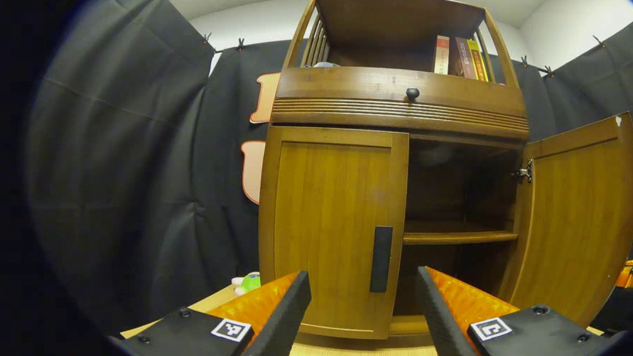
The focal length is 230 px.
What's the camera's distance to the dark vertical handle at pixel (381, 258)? 37.7 centimeters.
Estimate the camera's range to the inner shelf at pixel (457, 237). 37.4 centimeters.
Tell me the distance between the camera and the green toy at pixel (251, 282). 68.6 centimeters.
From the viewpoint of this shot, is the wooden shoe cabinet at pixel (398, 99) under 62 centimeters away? Yes.
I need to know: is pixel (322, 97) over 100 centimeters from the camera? No.
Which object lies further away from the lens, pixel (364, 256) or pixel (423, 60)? Pixel (423, 60).
